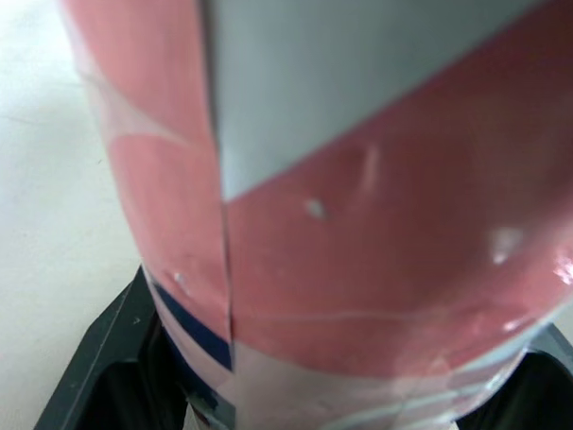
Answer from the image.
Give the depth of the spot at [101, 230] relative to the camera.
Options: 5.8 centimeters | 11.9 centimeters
11.9 centimeters

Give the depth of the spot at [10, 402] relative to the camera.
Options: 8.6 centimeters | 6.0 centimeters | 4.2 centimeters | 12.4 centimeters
8.6 centimeters

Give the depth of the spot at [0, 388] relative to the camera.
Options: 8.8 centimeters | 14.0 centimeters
8.8 centimeters

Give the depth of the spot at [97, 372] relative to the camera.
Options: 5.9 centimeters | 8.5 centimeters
5.9 centimeters

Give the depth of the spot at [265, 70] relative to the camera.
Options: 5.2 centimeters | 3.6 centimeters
5.2 centimeters

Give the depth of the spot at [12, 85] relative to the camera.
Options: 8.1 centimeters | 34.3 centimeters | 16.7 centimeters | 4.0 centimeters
16.7 centimeters

